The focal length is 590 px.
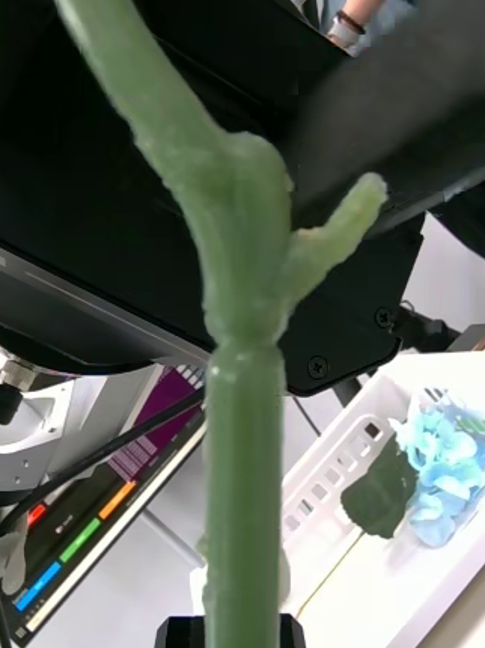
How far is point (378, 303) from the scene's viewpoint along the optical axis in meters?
0.113

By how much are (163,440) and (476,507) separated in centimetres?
156.3

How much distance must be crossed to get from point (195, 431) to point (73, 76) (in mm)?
2018

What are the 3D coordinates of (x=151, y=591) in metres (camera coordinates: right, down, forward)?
(-0.347, 1.017, 2.207)

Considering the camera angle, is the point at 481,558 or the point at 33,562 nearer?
the point at 481,558

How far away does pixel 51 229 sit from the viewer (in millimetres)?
91

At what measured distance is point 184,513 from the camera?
7.172 feet

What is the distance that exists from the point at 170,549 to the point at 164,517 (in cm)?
14.8

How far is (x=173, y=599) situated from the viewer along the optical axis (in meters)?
2.223

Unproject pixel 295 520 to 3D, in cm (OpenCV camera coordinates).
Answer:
(6.4, 23.8, 71.4)

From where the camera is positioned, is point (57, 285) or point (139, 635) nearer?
point (57, 285)

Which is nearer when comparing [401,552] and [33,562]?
[401,552]

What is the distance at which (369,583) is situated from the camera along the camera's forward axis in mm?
600

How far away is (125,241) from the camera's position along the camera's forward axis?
0.313 feet

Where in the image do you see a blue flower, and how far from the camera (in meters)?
(446, 463), 0.568 meters

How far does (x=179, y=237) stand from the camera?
0.098m

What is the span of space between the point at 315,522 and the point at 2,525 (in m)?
0.501

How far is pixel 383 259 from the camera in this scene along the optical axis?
114mm
